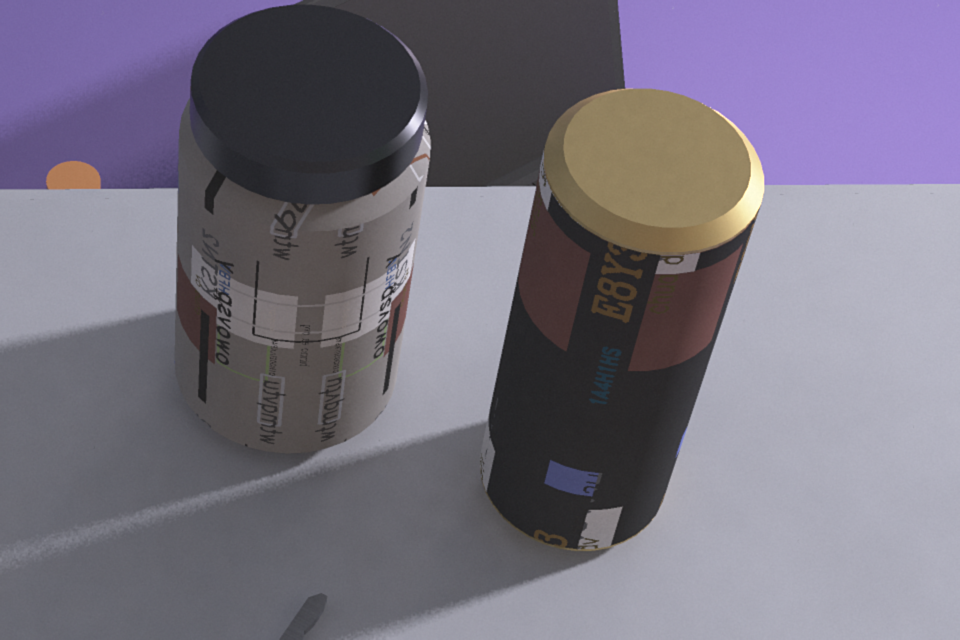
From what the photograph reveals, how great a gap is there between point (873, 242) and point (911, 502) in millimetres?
100

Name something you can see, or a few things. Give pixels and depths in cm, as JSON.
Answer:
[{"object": "jar", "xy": [297, 225], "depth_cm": 52.7}]

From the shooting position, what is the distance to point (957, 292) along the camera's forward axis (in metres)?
0.676

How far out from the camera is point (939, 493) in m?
0.626

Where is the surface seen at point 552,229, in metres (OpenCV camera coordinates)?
(0.017, -0.021, 0.510)

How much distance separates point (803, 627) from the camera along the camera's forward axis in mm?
591

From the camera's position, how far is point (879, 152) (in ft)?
5.074

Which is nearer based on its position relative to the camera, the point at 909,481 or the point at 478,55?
the point at 909,481

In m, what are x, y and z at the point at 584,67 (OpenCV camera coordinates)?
(0.071, -0.172, 1.468)

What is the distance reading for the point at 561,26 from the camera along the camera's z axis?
1.440 metres

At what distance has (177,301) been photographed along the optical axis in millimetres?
586

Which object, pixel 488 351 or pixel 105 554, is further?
pixel 488 351

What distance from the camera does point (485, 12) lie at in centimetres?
139.2

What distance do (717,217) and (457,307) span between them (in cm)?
16.2

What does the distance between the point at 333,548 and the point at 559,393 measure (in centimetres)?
8.7

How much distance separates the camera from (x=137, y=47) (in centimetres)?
152.3

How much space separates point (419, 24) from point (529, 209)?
0.703 meters

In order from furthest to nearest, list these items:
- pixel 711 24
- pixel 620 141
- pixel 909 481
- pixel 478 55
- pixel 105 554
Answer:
pixel 711 24 → pixel 478 55 → pixel 909 481 → pixel 105 554 → pixel 620 141
